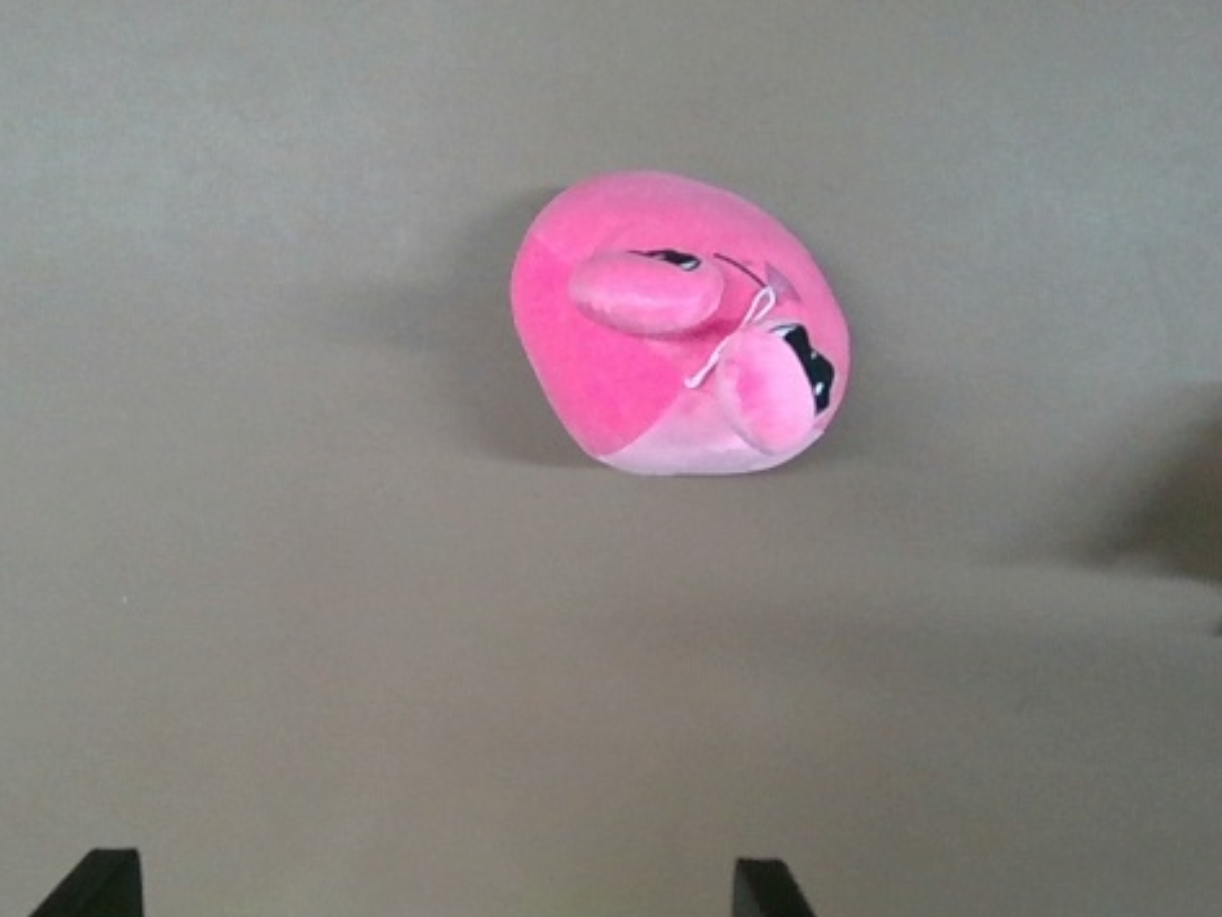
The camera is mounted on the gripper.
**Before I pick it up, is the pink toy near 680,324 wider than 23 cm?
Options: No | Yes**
No

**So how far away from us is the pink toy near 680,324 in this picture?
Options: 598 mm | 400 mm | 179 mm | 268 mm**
400 mm

